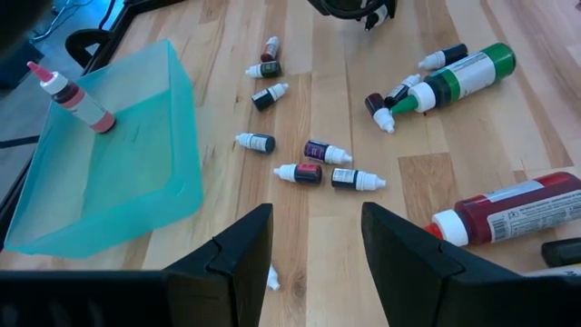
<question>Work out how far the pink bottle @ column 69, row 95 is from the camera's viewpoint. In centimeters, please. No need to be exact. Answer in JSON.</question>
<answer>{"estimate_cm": 38}</answer>
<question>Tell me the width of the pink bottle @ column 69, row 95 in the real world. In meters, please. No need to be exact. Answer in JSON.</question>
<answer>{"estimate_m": 0.03}</answer>
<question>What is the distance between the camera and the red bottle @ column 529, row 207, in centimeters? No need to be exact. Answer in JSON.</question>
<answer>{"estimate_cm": 20}</answer>
